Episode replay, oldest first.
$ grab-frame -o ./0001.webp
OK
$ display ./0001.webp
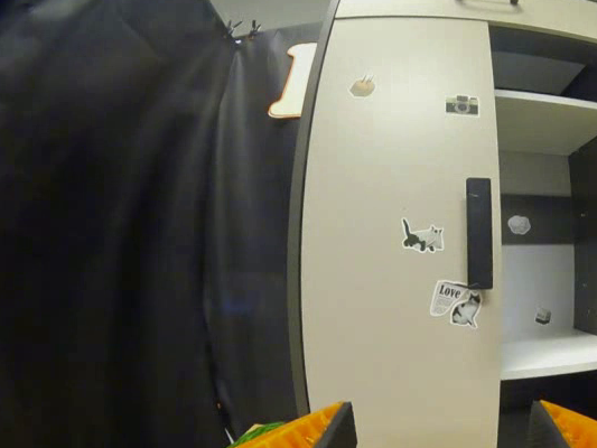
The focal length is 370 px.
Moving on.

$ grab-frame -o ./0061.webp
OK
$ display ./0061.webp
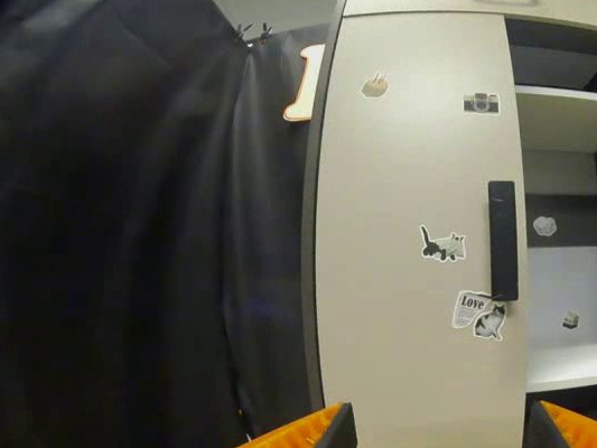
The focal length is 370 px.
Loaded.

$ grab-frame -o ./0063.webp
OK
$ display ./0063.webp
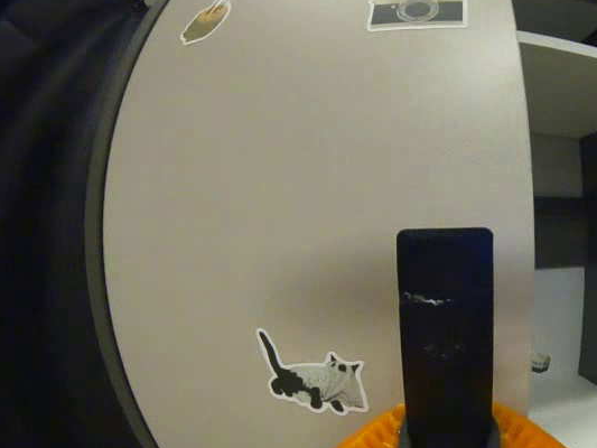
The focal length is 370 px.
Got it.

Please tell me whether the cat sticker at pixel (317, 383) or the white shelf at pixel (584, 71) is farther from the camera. The white shelf
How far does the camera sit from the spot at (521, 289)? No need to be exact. 13 centimetres
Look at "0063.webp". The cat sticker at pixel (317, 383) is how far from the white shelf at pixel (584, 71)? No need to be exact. 34 centimetres
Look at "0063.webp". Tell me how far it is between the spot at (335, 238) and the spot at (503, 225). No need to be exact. 7 centimetres
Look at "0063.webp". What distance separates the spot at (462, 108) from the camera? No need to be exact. 15 centimetres
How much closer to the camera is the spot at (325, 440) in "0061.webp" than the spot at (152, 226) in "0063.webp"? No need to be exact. 7 centimetres
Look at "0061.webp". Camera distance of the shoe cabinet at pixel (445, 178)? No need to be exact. 37 centimetres
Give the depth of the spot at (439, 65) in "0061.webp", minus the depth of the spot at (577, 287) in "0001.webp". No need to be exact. -15 centimetres
